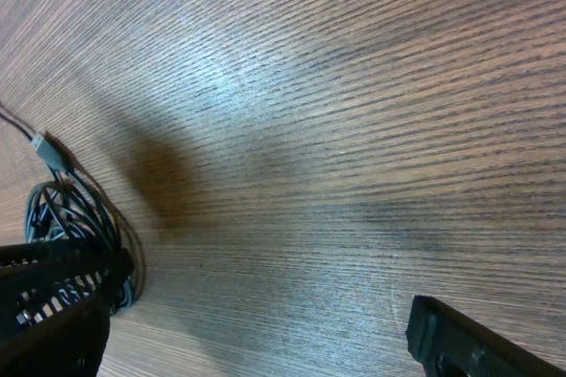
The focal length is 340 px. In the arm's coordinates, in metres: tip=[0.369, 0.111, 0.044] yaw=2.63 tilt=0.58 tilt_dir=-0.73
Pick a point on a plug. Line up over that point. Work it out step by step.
Plug: at (53, 156)
Where the gripper would land: (337, 237)
Gap right in the image: about -0.220 m
Gap up in the image: about 0.006 m
Image right, in the arm's axes = (cos(yaw), sin(yaw)) = (cos(2.63), sin(2.63)) = (-0.872, 0.490)
Image up, in the arm's axes = (-sin(yaw), cos(yaw)) = (-0.490, -0.872)
Move = gap right * image right + gap up * image up = -0.220 * (-0.872, 0.490) + 0.006 * (-0.490, -0.872) = (0.189, -0.113) m
Goal = tip + move = (0.369, 0.111) + (0.189, -0.113) = (0.558, -0.002) m
Distance to move = sqrt(0.189^2 + (-0.113)^2) = 0.220 m
Lined up already (within 0.02 m)? 0.220 >= 0.02, so no
